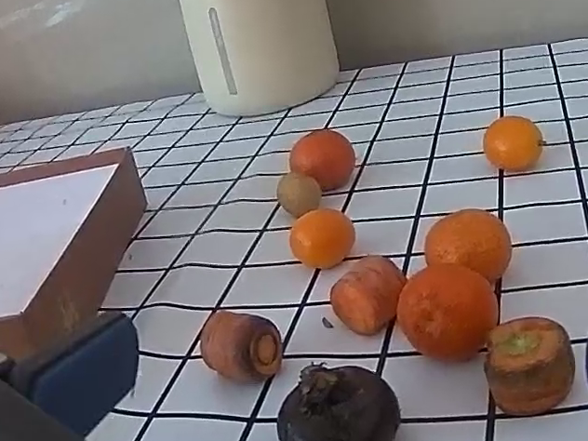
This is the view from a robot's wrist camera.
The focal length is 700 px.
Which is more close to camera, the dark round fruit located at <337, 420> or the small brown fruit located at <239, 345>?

the dark round fruit

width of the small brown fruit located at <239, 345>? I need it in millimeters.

35 millimeters

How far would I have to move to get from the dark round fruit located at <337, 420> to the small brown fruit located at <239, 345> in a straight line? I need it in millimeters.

66 millimeters

